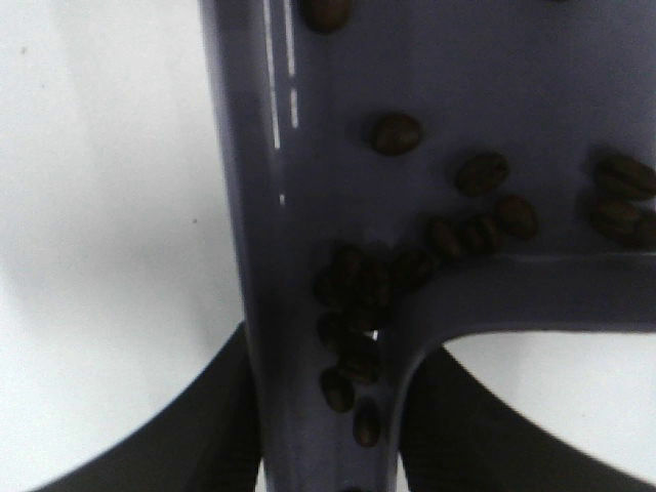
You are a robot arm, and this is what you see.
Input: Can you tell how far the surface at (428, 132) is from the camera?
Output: 98 millimeters
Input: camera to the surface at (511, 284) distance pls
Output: 109 millimeters
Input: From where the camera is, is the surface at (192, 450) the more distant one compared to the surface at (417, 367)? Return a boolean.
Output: False
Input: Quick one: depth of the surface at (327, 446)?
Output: 132 millimeters
